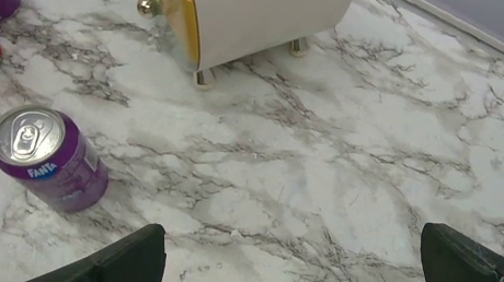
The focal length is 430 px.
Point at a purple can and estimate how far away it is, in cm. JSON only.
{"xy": [42, 149], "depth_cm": 33.5}
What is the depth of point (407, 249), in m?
0.473
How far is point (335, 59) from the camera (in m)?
0.551
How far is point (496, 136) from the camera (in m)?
0.549
